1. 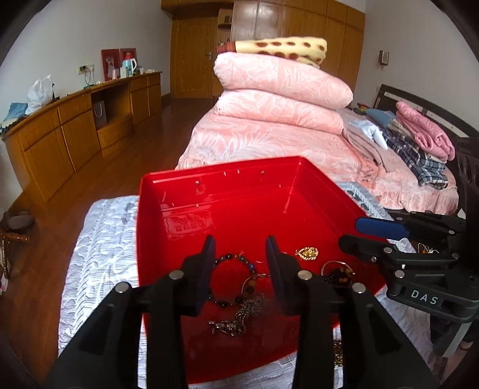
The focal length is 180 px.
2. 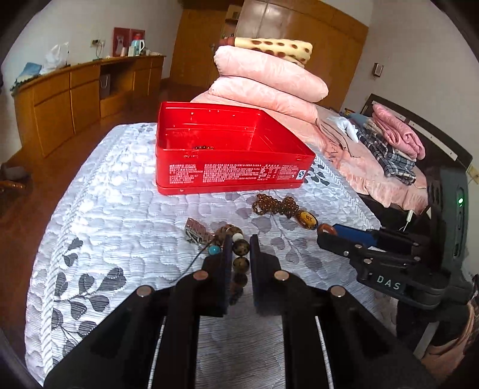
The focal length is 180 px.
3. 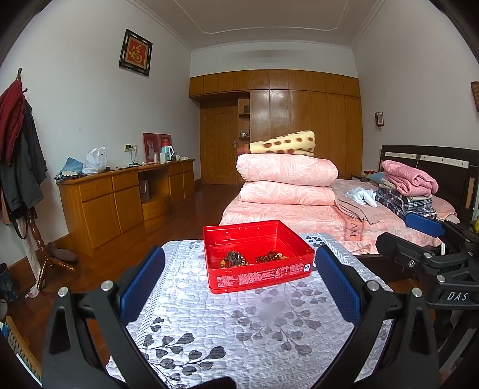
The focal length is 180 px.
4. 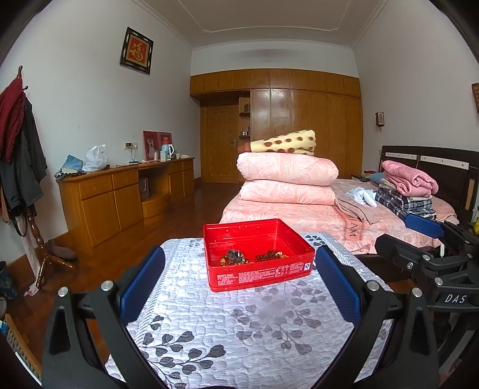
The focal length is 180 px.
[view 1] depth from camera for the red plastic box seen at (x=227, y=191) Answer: Maybe 27.8 centimeters.
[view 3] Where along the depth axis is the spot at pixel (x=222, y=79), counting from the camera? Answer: Roughly 331.0 centimeters from the viewpoint.
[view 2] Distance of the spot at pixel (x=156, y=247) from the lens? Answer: Roughly 17.3 centimeters from the viewpoint.
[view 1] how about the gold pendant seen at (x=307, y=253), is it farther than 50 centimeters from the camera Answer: Nope.
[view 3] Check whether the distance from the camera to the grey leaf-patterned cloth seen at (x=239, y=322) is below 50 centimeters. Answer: Yep.
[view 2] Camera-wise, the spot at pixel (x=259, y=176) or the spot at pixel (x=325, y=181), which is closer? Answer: The spot at pixel (x=259, y=176) is the nearer one.
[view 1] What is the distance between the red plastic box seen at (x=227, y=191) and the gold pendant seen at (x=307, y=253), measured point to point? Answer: Estimated: 14.5 centimeters.
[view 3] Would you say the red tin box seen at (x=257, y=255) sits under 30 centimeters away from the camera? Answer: Nope.
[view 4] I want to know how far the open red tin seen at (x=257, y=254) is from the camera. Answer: I'd say 50.5 centimeters.
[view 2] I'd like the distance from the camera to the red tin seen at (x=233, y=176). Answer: About 25.0 centimeters.
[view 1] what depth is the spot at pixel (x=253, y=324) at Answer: 14.8 centimeters.
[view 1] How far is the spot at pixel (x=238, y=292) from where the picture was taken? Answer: 17.4 centimeters or so.
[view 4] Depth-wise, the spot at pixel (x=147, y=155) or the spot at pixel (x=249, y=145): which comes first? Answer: The spot at pixel (x=249, y=145), I think.
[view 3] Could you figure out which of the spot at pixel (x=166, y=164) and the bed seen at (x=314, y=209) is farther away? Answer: Looks like the spot at pixel (x=166, y=164).
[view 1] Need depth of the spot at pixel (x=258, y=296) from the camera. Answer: 17.1 centimeters.
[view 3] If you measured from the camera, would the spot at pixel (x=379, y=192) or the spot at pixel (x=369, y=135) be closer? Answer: The spot at pixel (x=379, y=192) is closer to the camera.
